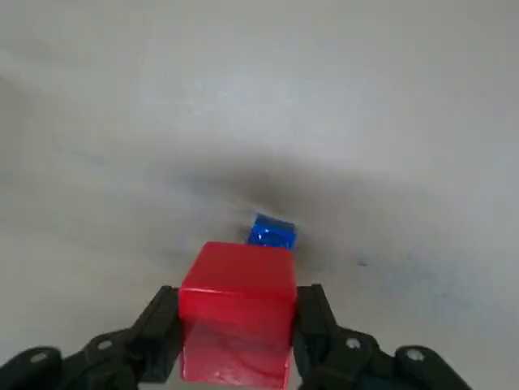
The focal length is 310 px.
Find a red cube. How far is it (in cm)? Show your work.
Pixel: (238, 292)
Edge pixels: (179, 309), (292, 319)
Size in the image = √((292 − 179)² + (319 − 309)²) = 113 px
True size ≈ 4.3 cm
Distance from the camera = focal length × true size ÷ size in the image = 310 × 4.3 ÷ 113 = 11.8 cm
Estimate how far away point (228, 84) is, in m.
0.24
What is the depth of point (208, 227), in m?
0.26
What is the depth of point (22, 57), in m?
0.24
